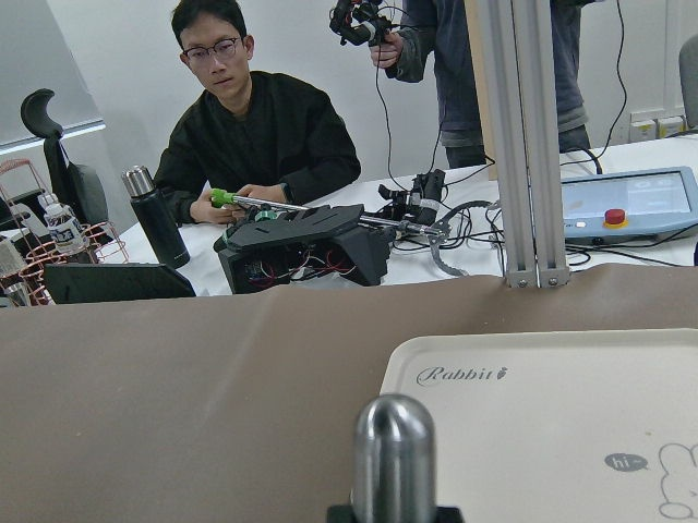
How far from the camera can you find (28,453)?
22.06 inches

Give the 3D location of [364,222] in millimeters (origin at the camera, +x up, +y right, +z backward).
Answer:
(74, 29, -1010)

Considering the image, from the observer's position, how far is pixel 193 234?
54.40 inches

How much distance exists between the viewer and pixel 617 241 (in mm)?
812

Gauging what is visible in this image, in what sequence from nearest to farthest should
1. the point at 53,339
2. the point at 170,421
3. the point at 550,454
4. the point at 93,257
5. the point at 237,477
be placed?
1. the point at 550,454
2. the point at 237,477
3. the point at 170,421
4. the point at 53,339
5. the point at 93,257

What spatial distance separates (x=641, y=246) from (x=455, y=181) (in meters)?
0.53

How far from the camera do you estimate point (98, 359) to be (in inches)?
27.69

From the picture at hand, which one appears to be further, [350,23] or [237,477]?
[350,23]

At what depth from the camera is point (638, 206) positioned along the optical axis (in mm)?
848

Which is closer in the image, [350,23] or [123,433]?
[123,433]

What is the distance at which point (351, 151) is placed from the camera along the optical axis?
1491 mm

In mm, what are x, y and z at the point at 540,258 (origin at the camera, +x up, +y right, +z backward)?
(1, 213, -566)

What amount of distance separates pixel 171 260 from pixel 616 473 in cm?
104.0

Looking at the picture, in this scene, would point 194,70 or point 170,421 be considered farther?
point 194,70

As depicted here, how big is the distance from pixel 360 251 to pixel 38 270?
769 mm

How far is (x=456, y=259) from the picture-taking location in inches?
35.85

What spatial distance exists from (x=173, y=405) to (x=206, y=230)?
0.87 metres

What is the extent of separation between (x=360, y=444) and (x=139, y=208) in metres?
1.15

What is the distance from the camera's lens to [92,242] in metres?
1.21

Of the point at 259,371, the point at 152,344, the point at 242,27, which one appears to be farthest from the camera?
the point at 242,27

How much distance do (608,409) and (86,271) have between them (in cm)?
87.6

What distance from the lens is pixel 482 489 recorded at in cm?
38.3

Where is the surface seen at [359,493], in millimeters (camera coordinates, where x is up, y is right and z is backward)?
(-57, 2, -123)
